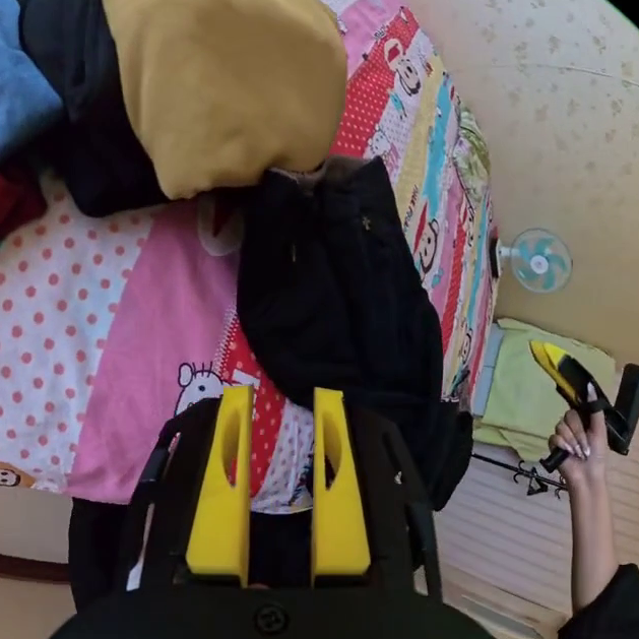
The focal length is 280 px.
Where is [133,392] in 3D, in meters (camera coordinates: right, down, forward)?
(-0.164, 0.057, 0.212)

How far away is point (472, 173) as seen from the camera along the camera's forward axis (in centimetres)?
108.1

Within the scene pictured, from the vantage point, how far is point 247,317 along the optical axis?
31.1cm

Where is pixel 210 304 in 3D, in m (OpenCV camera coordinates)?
(-0.110, -0.019, 0.281)

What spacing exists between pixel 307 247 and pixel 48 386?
330 millimetres

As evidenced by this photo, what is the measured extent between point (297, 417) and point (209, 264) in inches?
8.85

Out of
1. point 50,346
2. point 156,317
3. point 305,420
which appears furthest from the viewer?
point 305,420

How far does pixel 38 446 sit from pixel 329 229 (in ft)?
1.394

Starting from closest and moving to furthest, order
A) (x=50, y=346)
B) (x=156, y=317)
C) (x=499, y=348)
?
(x=50, y=346) < (x=156, y=317) < (x=499, y=348)

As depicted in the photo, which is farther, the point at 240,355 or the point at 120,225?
the point at 240,355

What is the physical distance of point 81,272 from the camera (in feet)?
0.598

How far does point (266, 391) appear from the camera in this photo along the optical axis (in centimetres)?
33.0

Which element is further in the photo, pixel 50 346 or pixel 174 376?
pixel 174 376

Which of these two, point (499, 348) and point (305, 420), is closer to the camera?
point (305, 420)

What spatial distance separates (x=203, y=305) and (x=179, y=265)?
0.047 meters

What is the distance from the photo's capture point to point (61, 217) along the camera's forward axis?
16.5cm

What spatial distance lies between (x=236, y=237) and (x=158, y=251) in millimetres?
92

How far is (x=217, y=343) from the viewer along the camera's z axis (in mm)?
284

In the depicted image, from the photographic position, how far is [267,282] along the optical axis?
0.332m

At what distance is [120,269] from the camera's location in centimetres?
21.0

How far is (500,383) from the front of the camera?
6.530 feet

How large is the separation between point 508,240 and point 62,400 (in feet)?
7.030

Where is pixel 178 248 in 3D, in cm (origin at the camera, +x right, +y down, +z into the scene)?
(-13.2, -7.4, 25.5)
